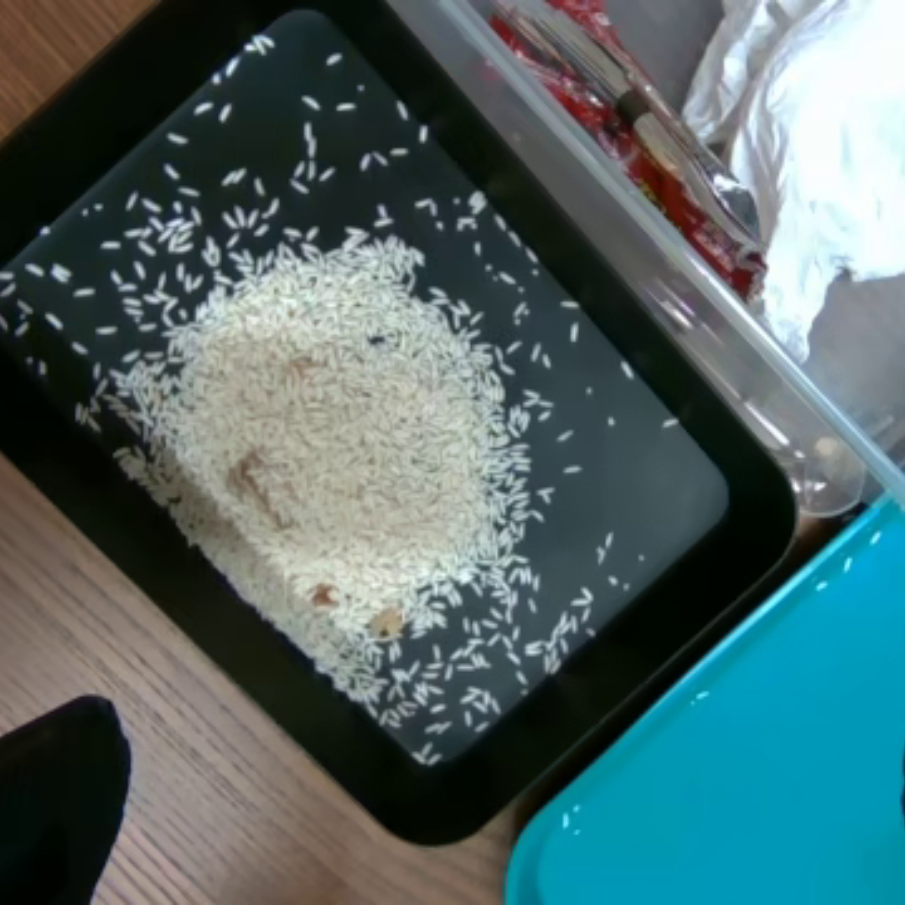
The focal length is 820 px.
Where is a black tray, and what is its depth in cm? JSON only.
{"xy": [18, 192], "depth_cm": 27.0}
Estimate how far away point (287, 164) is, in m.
0.294
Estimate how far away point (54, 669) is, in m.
0.311
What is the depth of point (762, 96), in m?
0.271
